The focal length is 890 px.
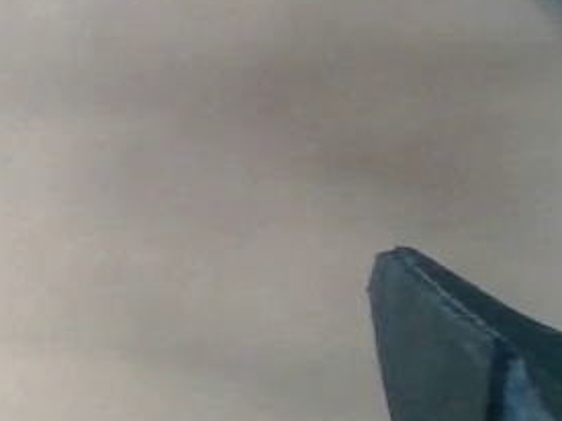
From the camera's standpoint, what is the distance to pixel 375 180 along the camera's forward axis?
21.0 centimetres

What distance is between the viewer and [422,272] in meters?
0.131

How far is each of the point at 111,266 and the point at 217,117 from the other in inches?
2.06

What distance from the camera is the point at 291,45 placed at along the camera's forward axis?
0.659ft

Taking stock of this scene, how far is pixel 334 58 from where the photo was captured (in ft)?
0.660

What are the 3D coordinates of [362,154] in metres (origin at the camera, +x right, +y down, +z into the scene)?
(0.018, -0.013, 0.208)

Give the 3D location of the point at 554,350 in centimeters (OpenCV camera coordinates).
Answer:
(2.9, 1.5, 10.1)

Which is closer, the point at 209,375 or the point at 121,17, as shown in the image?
the point at 121,17

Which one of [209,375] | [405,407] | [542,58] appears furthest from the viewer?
[209,375]

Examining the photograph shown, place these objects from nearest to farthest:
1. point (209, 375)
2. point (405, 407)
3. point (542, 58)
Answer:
point (405, 407) < point (542, 58) < point (209, 375)

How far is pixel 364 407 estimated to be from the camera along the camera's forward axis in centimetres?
23.2

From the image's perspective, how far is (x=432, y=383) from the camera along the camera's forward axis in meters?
0.123

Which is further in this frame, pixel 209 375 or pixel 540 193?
pixel 209 375

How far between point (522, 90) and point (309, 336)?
0.257ft

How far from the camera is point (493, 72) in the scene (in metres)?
0.200

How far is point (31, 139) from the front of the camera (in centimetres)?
22.1

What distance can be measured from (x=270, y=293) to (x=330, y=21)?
2.74 inches

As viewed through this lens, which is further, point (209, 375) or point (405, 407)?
point (209, 375)

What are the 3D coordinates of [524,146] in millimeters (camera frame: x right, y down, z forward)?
(54, -15, 205)

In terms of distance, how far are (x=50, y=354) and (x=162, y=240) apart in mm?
53

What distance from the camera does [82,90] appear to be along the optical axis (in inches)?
8.36

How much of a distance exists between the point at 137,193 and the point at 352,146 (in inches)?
2.15
